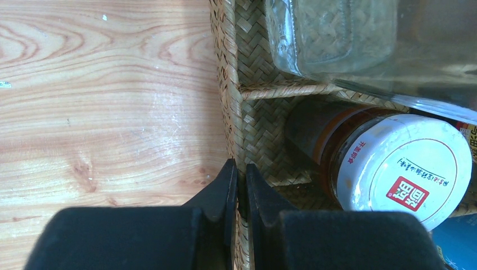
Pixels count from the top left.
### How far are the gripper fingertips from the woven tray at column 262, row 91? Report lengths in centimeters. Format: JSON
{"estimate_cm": 5.3}

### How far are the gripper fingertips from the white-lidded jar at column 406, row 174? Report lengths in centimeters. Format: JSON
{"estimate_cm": 8.5}

